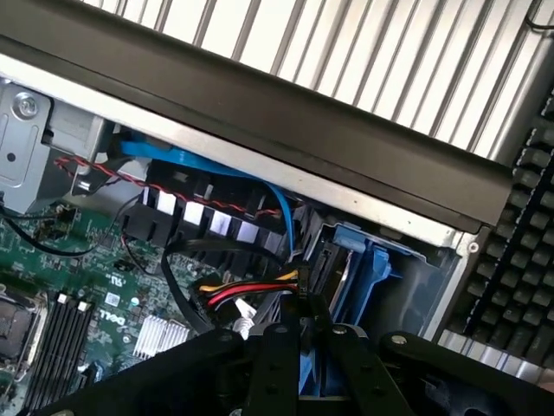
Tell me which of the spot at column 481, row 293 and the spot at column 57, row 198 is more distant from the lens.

the spot at column 481, row 293

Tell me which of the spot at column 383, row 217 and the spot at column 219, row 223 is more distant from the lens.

the spot at column 219, row 223

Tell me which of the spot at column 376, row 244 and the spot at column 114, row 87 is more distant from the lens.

the spot at column 376, row 244

